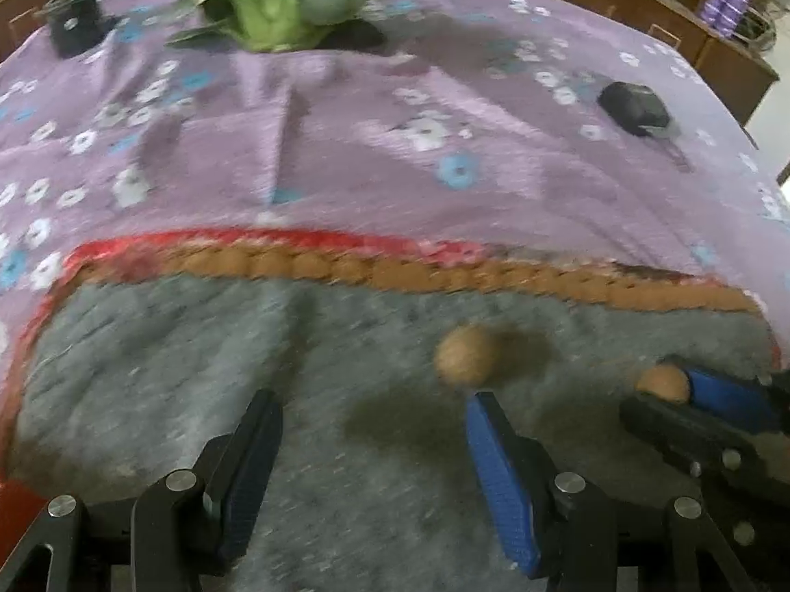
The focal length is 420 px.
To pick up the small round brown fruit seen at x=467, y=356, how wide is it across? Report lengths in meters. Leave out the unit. 0.020
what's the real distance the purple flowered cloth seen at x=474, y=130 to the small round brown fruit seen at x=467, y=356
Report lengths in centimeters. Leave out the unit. 13.6
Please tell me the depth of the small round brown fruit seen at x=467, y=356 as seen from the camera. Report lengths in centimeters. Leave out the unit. 13.5
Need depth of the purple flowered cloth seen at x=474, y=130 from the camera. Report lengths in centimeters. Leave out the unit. 21.1
